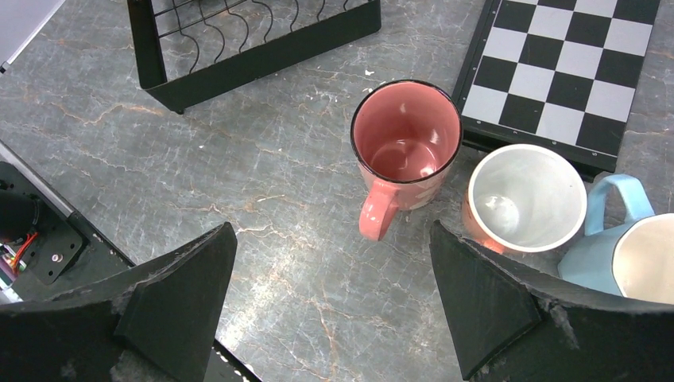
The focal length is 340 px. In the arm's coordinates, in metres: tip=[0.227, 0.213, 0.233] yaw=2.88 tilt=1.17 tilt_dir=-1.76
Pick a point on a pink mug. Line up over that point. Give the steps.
Pink mug: pixel (405, 122)
Spot straight below the gripper: (371, 265)
Error right in the image ≈ 0.042 m
Error up in the image ≈ 0.132 m
Image right, in the arm's axes = (cos(yaw), sin(yaw)) = (cos(2.88), sin(2.88)) = (-0.966, 0.259)
Image up, in the arm's axes = (-sin(yaw), cos(yaw)) = (-0.259, -0.966)
Move = error right * image right + error up * image up = 0.042 * (-0.966, 0.259) + 0.132 * (-0.259, -0.966) = (-0.075, -0.117) m
Goal = tip + move = (0.227, 0.213) + (-0.075, -0.117) = (0.152, 0.096) m
Length of the move = sqrt((-0.075)^2 + (-0.117)^2) = 0.139 m
Lined up already (within 0.02 m)? 0.139 >= 0.02, so no
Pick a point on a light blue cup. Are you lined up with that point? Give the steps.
Light blue cup: pixel (586, 268)
Spot straight below the gripper: (371, 265)
Error right in the image ≈ 0.168 m
Error up in the image ≈ -0.010 m
Image right, in the arm's axes = (cos(yaw), sin(yaw)) = (cos(2.88), sin(2.88)) = (-0.966, 0.259)
Image up, in the arm's axes = (-sin(yaw), cos(yaw)) = (-0.259, -0.966)
Move = error right * image right + error up * image up = 0.168 * (-0.966, 0.259) + (-0.010) * (-0.259, -0.966) = (-0.160, 0.053) m
Goal = tip + move = (0.227, 0.213) + (-0.160, 0.053) = (0.067, 0.266) m
Length of the move = sqrt((-0.160)^2 + 0.053^2) = 0.169 m
Lined up (within 0.02 m)? 0.169 >= 0.02, so no
